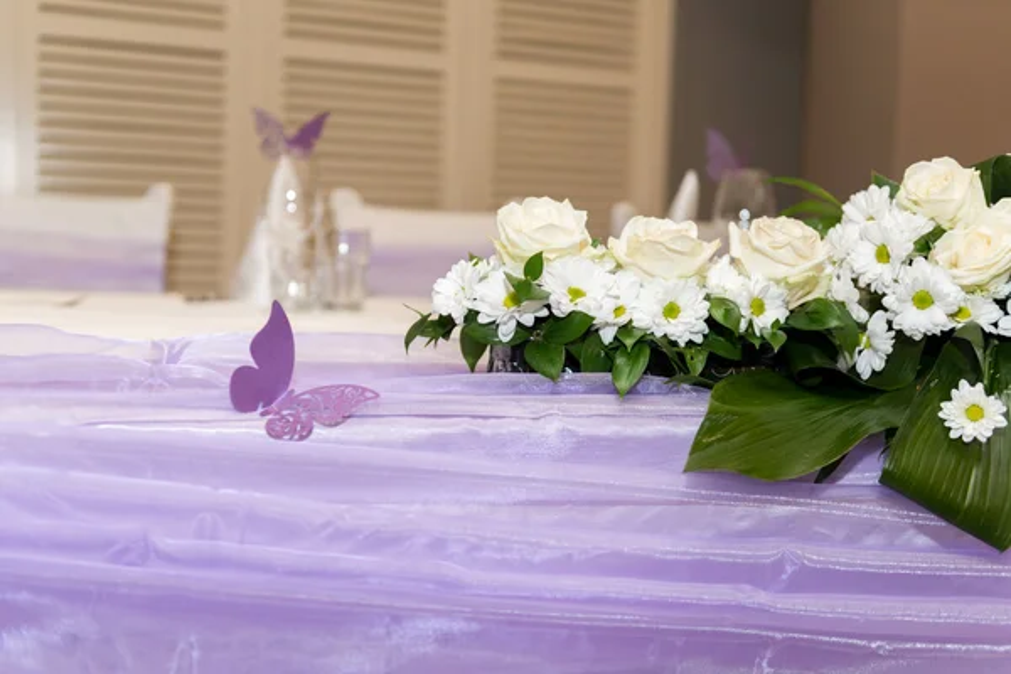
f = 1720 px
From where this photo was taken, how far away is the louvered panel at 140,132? 3.00 m or so.
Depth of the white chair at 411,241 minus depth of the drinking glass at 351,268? by 0.50 m
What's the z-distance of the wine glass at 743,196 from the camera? 2.29 m.
